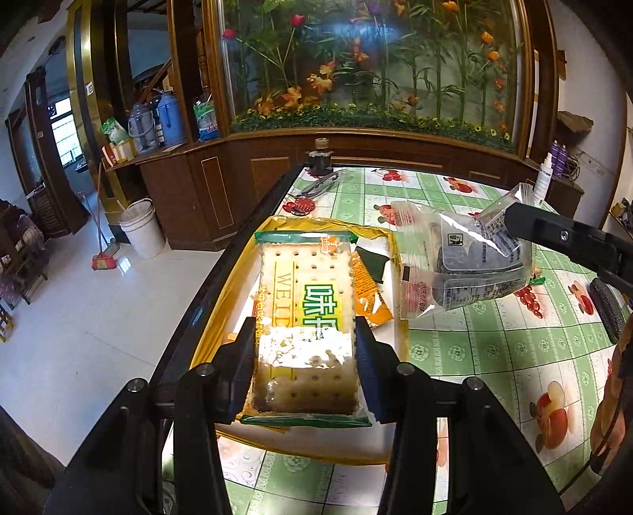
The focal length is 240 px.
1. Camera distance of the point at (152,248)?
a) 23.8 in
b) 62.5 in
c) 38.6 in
b) 62.5 in
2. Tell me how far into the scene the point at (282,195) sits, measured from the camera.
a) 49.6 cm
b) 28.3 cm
a) 49.6 cm
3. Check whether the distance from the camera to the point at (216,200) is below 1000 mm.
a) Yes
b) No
b) No
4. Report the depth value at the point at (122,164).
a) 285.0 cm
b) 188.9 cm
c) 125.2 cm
c) 125.2 cm
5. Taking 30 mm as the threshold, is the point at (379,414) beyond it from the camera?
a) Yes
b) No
a) Yes
